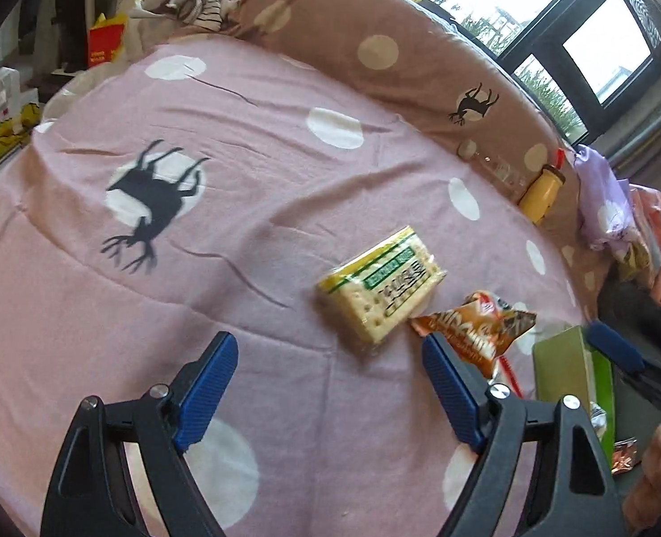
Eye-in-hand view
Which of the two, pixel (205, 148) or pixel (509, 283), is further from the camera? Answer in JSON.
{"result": "pixel (509, 283)"}
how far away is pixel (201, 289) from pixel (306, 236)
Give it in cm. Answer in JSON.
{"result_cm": 8.2}
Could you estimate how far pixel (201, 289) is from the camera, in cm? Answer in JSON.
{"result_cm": 14.0}
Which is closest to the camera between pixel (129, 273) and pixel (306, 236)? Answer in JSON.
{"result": "pixel (129, 273)"}
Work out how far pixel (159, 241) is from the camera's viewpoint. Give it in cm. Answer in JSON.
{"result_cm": 14.0}
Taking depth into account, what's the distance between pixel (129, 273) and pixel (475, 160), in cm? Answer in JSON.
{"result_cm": 53.7}
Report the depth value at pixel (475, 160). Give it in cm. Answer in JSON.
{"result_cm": 43.5}
